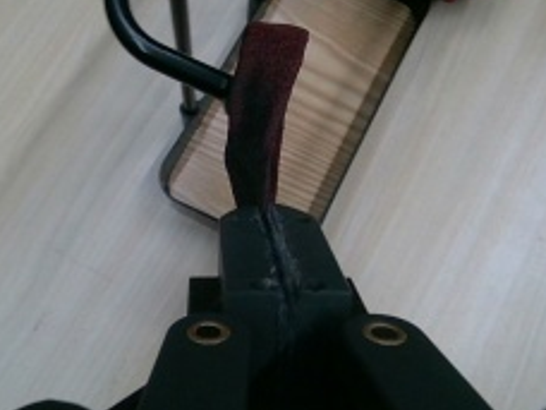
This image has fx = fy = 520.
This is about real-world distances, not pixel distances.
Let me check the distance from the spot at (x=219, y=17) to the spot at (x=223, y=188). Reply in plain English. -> ~5.1 inches
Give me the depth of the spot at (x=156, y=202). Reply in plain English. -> Approximately 12.8 inches.
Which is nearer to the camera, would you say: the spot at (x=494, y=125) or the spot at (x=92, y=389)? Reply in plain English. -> The spot at (x=92, y=389), by the look of it.
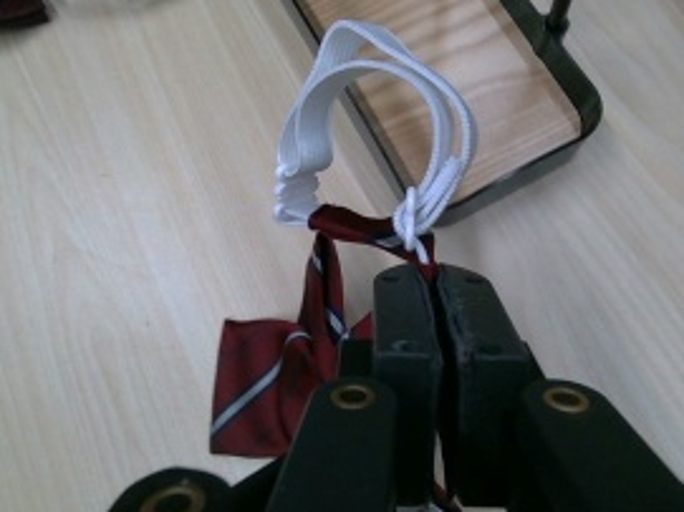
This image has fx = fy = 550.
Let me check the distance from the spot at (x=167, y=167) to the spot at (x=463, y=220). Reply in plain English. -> ~6.0 inches
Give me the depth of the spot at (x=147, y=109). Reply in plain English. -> Approximately 11.6 inches.
